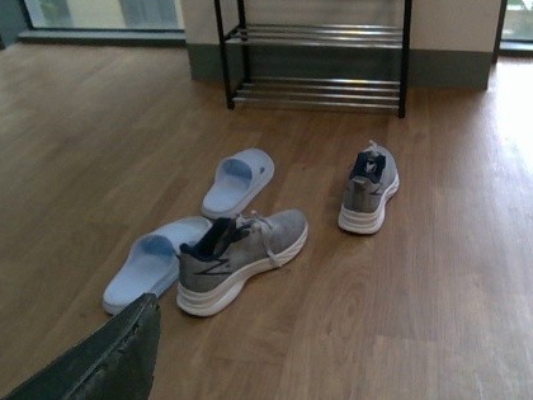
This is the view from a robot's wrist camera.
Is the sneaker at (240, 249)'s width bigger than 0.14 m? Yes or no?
no

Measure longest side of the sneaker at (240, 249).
about 0.26 m

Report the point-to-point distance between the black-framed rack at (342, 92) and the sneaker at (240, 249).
about 0.91 m

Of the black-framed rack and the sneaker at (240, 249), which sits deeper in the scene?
the black-framed rack

